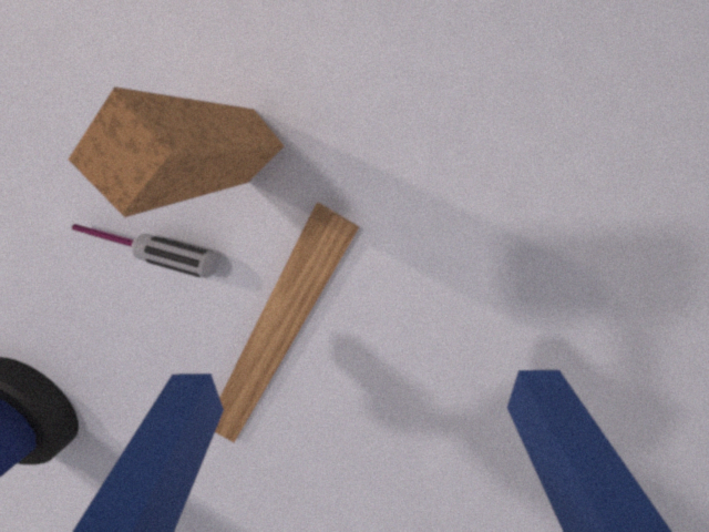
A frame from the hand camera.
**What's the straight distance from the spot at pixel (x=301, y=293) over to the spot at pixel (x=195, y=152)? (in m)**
0.095

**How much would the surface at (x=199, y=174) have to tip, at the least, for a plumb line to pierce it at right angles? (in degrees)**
90

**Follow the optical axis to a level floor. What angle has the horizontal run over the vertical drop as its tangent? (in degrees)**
24

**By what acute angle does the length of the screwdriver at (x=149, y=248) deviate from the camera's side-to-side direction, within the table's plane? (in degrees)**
12

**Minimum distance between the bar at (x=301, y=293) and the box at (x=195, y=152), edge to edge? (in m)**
0.028

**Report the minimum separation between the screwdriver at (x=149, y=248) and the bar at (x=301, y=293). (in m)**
0.031

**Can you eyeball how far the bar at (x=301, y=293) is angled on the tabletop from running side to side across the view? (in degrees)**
61

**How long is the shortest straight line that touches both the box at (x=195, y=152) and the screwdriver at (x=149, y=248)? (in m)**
0.041

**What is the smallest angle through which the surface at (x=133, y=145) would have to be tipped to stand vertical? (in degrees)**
90

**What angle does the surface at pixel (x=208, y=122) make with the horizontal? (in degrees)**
90

